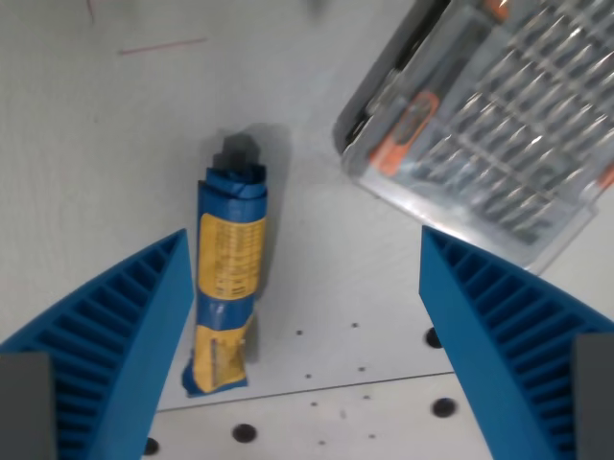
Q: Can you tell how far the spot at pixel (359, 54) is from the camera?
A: Around 29.5 centimeters.
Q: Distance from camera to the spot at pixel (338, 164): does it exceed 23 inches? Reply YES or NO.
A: NO.
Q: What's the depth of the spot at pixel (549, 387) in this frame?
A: Close to 9.6 centimeters.
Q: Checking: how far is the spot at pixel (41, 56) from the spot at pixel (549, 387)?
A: It comes to 28.7 centimeters.
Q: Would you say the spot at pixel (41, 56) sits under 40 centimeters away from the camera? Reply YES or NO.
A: YES.
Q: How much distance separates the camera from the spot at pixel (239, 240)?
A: Roughly 30.4 centimeters from the viewpoint.
